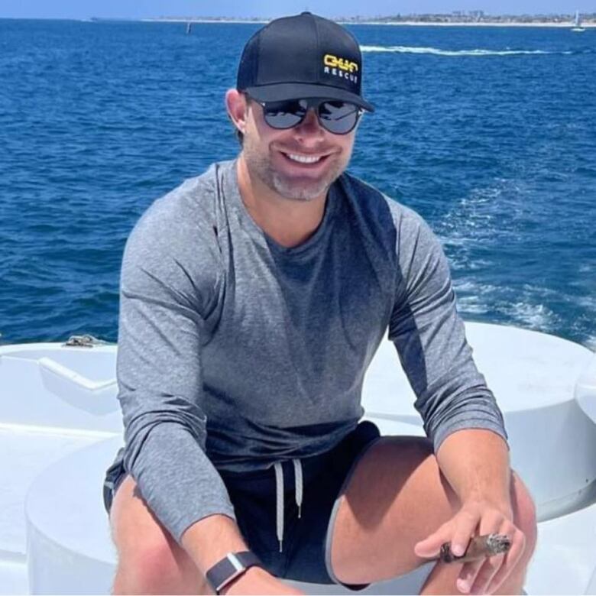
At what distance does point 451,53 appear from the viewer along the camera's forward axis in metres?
74.5

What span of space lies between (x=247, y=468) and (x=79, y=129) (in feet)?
87.1

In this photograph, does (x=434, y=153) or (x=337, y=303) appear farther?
(x=434, y=153)

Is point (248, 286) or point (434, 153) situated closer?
point (248, 286)

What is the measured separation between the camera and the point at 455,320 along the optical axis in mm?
2199

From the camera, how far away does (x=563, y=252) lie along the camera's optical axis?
10164mm

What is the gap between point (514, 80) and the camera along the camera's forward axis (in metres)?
47.1

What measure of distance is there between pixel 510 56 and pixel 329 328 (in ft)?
235

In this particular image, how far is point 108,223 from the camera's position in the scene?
1346 cm

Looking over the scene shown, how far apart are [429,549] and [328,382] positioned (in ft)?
1.39

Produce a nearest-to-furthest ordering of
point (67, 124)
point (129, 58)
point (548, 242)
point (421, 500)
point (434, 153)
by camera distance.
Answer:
1. point (421, 500)
2. point (548, 242)
3. point (434, 153)
4. point (67, 124)
5. point (129, 58)

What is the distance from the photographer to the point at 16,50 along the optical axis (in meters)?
70.9

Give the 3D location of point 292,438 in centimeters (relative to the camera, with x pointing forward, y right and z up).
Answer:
(215, -1, -29)

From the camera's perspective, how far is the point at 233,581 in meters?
1.69

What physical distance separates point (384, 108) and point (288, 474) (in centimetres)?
3125

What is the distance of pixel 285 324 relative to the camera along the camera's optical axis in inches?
81.7

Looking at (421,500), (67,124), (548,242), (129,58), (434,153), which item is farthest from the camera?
(129,58)

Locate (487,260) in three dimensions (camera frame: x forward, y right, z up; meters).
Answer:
(9.59, 1.74, 0.35)

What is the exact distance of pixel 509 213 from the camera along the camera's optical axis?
1241 centimetres

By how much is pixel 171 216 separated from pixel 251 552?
0.67 meters

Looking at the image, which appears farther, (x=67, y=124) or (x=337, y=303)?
(x=67, y=124)

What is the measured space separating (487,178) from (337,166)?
1552 cm

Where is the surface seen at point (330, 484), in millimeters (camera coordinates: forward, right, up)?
(2154, 67, -383)
